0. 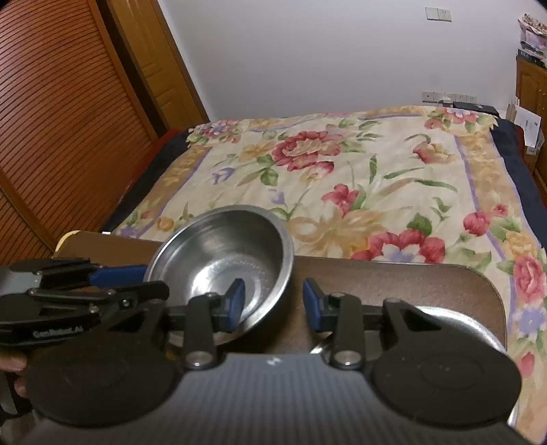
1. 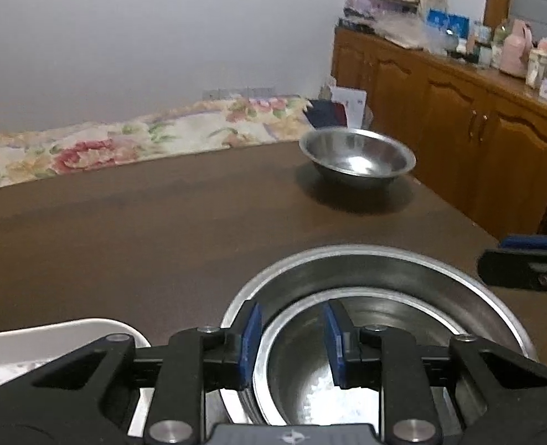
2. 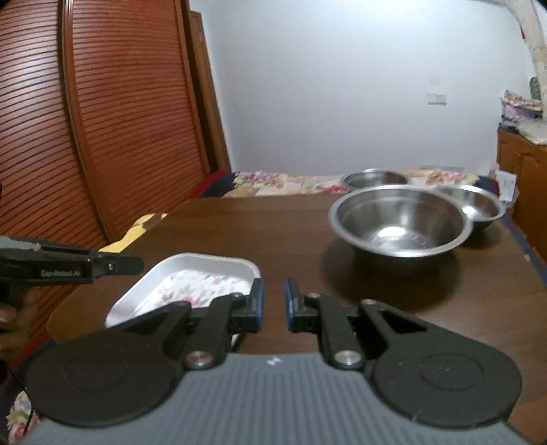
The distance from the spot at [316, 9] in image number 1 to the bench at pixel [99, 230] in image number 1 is 2.06 m.
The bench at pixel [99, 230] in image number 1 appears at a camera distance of 0.35 m.
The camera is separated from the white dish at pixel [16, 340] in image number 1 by 0.21 m.
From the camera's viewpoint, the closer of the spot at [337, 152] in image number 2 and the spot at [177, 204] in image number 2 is the spot at [177, 204] in image number 2.
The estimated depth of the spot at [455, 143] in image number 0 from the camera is 0.64 m.
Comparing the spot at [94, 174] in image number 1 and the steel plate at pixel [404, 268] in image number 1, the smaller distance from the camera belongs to the steel plate at pixel [404, 268] in image number 1.
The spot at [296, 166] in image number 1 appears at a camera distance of 0.48 m.
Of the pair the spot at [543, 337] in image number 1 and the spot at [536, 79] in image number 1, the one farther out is the spot at [536, 79] in image number 1.
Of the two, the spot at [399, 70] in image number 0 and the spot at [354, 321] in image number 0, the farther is the spot at [399, 70] in image number 0.
